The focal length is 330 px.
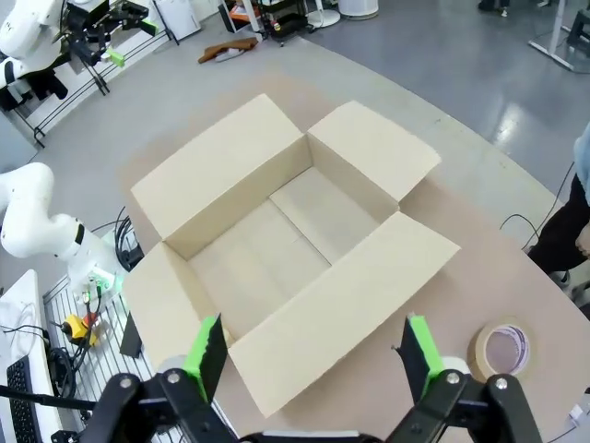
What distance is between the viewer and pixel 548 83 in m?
1.821

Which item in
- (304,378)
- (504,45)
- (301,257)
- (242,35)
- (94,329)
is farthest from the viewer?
(242,35)

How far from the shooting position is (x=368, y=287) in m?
0.455

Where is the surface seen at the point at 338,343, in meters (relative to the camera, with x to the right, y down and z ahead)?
(0.058, 0.155, 0.427)

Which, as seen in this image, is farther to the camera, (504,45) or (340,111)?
(504,45)

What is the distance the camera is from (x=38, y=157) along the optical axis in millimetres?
2911

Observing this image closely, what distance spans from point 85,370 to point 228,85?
238.4 centimetres

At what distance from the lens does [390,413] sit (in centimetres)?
44.4

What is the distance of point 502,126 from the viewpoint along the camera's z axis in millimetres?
1718

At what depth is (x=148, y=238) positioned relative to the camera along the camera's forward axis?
2.380 feet

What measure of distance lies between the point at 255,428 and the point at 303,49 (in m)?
2.810

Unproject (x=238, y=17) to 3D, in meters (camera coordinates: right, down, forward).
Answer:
(-0.564, -2.077, 2.723)

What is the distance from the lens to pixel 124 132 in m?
2.562

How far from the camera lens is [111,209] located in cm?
210.6

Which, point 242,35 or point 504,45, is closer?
point 504,45

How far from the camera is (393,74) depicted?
7.065ft

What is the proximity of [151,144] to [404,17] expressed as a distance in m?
2.839

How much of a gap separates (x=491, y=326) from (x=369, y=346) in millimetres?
202

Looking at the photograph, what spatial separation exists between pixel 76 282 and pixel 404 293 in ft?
2.807

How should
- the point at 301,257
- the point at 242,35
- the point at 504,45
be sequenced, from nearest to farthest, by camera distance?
1. the point at 301,257
2. the point at 504,45
3. the point at 242,35

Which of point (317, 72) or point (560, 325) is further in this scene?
point (317, 72)

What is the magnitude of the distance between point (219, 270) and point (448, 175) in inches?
57.00

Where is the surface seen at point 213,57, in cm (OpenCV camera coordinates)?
(-80.2, -166.8, 283.3)
